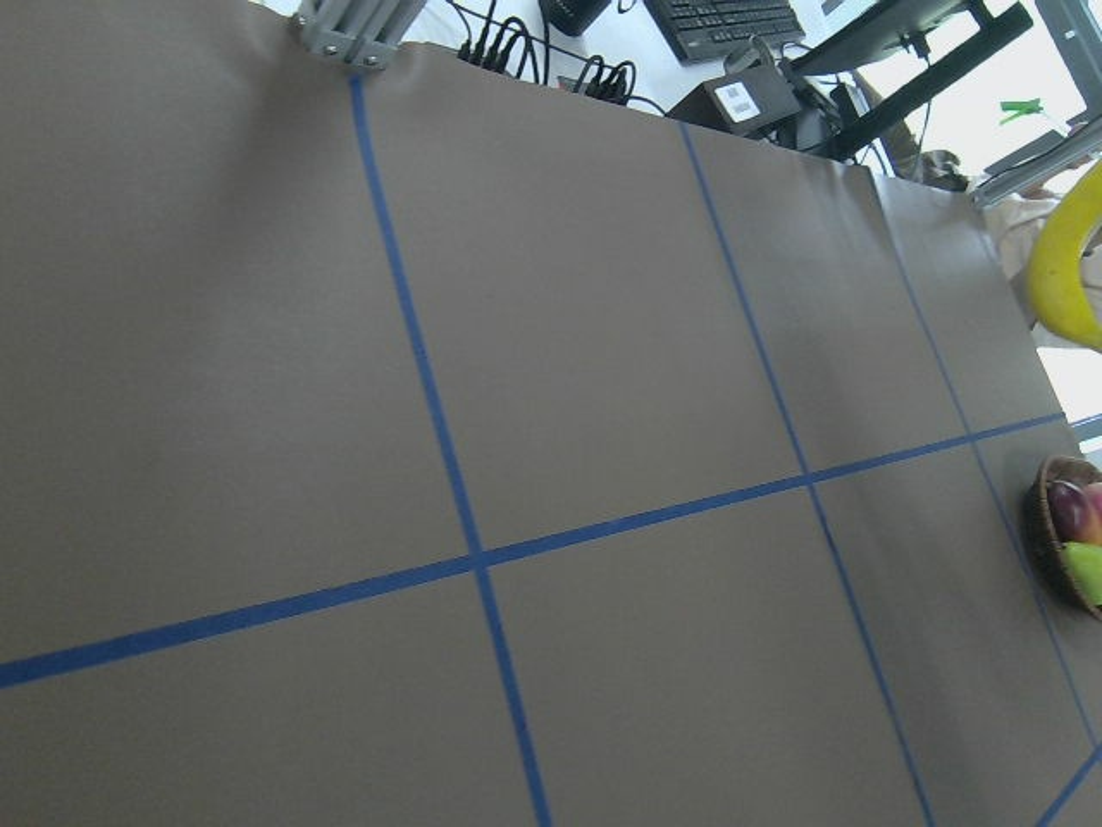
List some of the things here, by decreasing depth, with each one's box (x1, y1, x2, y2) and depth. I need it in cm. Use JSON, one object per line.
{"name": "brown fruit basket", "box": [1023, 457, 1102, 620], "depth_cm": 100.3}
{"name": "green plastic fruit", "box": [1064, 543, 1102, 605], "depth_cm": 98.8}

